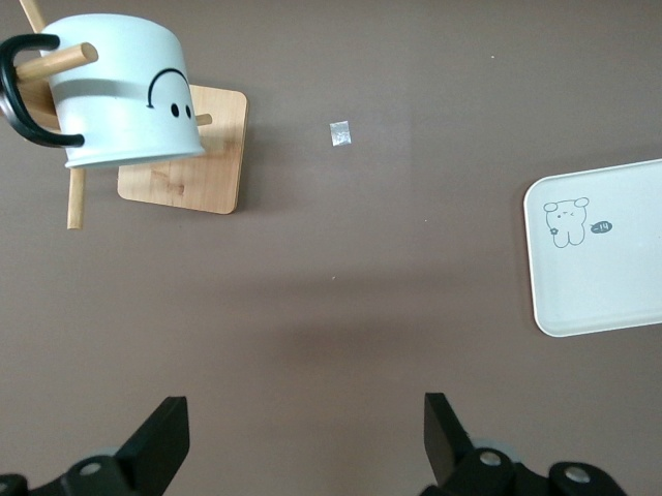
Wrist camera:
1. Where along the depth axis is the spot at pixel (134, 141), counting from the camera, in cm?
24.7 centimeters, roughly.
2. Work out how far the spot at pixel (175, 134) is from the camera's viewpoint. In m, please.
The camera is 0.263 meters from the spot at pixel (175, 134).
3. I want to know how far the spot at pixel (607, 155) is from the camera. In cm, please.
Roughly 51.6 centimeters from the viewpoint.
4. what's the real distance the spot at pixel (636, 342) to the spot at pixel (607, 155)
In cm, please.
The distance is about 25.9 centimeters.
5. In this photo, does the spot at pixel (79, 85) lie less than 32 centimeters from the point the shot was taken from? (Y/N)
Y
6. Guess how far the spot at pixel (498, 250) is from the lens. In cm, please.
53.7 centimeters, roughly.
